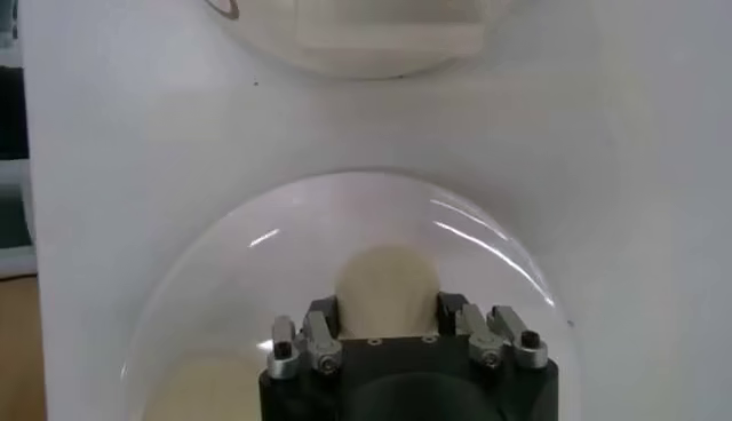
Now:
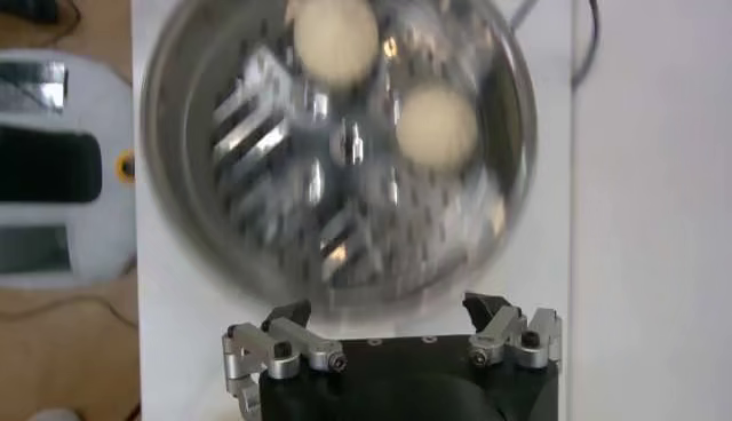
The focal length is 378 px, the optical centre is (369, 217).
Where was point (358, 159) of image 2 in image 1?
out of view
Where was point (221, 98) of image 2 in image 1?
out of view
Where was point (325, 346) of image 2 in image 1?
on the gripper
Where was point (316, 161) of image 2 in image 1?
out of view
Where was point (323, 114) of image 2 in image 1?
out of view
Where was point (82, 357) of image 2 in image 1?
hidden
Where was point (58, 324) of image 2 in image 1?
[32, 328]
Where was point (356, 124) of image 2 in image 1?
out of view
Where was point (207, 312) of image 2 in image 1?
[162, 173]
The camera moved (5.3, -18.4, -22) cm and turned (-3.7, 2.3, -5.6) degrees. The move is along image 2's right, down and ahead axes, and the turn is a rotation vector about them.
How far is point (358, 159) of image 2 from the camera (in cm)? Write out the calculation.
Match in image 1: out of view, so can't triangulate
Depth ≈ 35.2 cm
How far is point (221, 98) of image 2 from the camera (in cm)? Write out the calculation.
Match in image 1: out of view, so can't triangulate
Depth ≈ 32.8 cm
